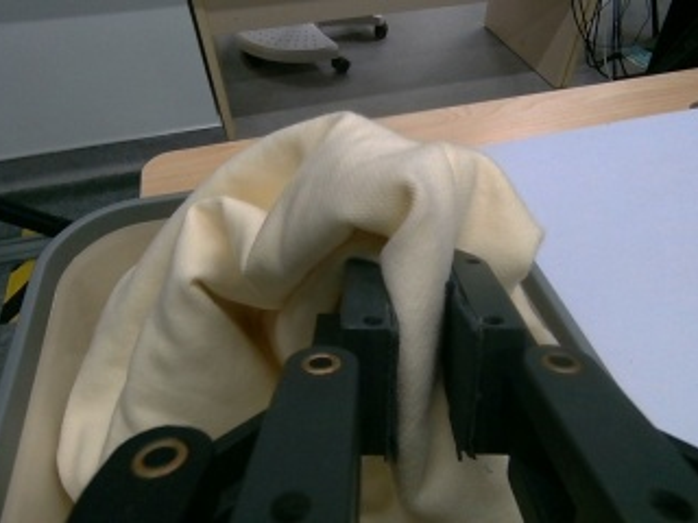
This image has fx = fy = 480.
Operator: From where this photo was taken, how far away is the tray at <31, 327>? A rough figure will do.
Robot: It's roughly 170 millimetres from the lens.
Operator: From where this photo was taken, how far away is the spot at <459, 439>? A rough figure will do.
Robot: It's roughly 85 millimetres from the lens.
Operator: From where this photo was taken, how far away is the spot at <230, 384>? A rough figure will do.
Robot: It's roughly 157 millimetres from the lens.
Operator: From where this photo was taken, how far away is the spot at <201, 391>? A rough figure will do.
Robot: It's roughly 151 millimetres from the lens.
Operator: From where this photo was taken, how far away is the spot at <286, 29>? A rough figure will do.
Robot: It's roughly 1748 millimetres from the lens.
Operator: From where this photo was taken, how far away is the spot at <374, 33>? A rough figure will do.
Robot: It's roughly 1977 millimetres from the lens.
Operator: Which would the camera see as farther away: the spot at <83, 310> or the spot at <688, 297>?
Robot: The spot at <688, 297> is the more distant one.
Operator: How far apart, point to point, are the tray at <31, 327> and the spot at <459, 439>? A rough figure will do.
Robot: approx 157 millimetres
